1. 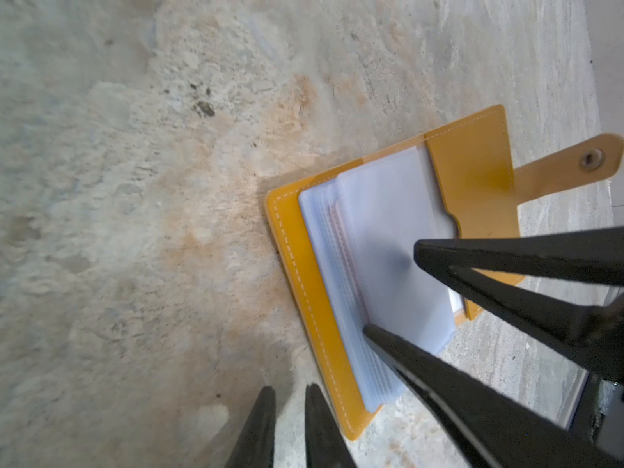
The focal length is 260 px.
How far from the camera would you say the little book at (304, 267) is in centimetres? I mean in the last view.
10.2 centimeters
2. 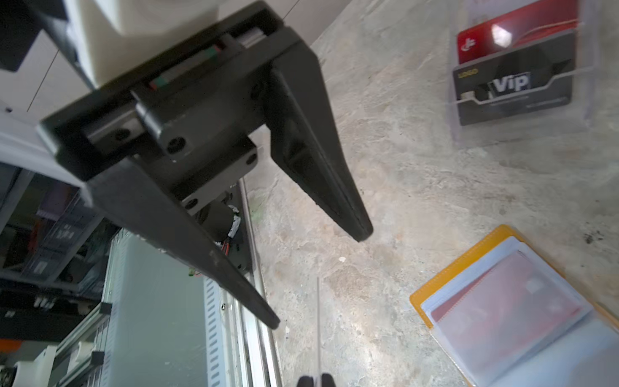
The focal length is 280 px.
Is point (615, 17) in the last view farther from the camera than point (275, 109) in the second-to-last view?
yes
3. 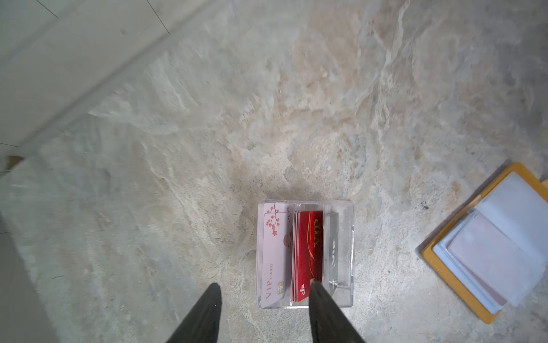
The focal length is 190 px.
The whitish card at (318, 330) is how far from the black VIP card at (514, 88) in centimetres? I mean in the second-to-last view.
29.5 centimeters
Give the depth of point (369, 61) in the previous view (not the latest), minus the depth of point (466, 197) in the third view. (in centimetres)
21.5 centimeters
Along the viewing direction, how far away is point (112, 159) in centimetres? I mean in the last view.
28.6 centimeters
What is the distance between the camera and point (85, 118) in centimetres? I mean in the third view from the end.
7.0 centimeters
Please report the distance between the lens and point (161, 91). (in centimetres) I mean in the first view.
8.2 centimeters
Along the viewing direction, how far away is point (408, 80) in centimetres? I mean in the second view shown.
39.4 centimeters
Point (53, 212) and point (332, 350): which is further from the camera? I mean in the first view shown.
point (332, 350)
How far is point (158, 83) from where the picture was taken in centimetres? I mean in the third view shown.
28.8 centimeters
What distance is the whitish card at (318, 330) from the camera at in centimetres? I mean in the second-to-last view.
31.2 centimeters
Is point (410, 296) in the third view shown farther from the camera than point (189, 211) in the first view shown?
yes
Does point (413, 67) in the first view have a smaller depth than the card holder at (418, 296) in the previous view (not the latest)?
yes
